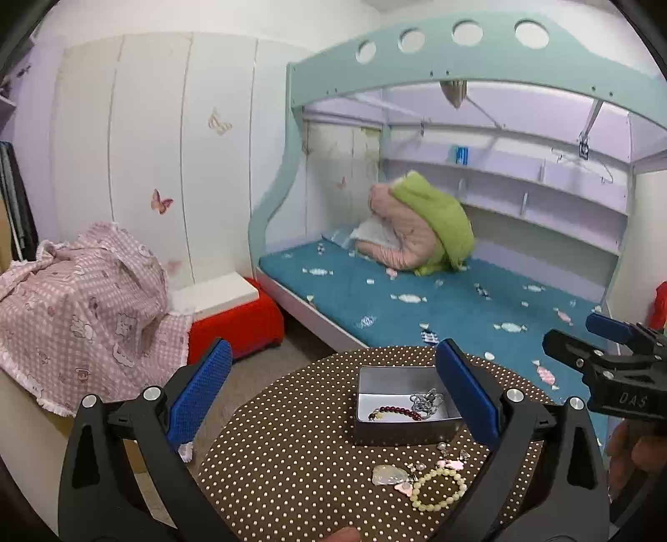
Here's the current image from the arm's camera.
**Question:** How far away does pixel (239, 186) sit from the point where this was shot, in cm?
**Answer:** 132.6

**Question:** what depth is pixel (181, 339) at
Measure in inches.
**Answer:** 38.3

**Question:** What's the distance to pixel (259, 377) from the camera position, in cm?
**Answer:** 121.8

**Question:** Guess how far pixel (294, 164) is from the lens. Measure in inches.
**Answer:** 58.7

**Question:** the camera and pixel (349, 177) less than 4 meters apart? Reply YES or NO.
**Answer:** YES

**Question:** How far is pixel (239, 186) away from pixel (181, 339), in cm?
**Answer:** 87.0

